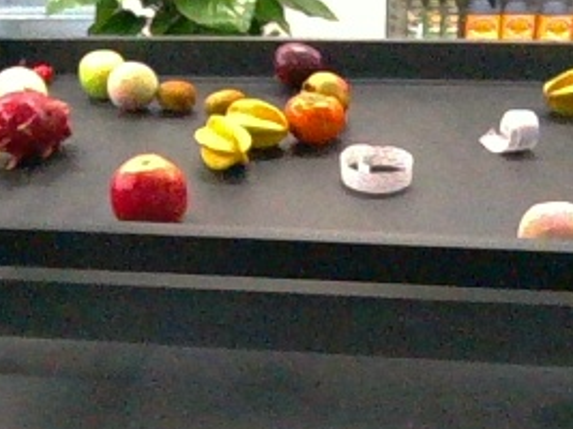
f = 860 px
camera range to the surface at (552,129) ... 1.29 meters
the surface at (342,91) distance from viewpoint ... 1.33 meters
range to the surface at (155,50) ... 1.58 meters
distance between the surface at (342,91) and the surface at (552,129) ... 0.32 meters
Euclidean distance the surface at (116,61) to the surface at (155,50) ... 0.13 meters
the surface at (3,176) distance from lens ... 1.20 meters
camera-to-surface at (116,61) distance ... 1.46 meters
